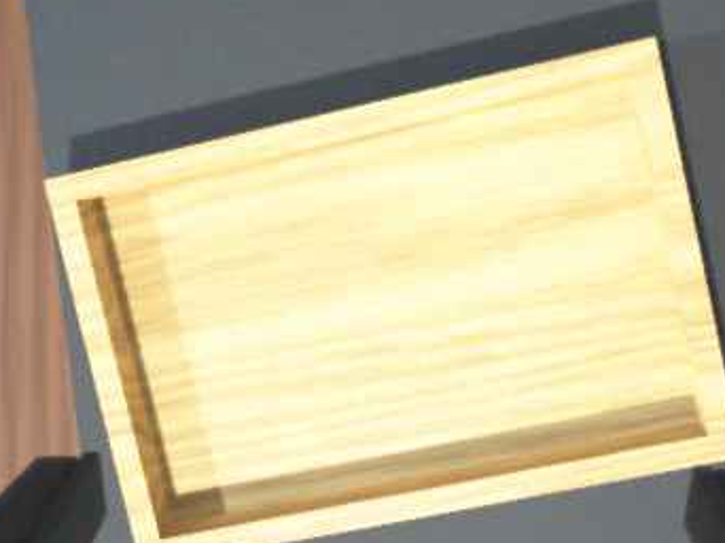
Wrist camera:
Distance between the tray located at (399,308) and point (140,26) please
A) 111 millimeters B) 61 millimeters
A)
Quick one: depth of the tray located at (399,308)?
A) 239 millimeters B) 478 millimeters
A)
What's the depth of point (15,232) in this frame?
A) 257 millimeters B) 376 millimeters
A)
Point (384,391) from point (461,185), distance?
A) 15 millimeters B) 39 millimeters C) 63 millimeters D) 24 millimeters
C)
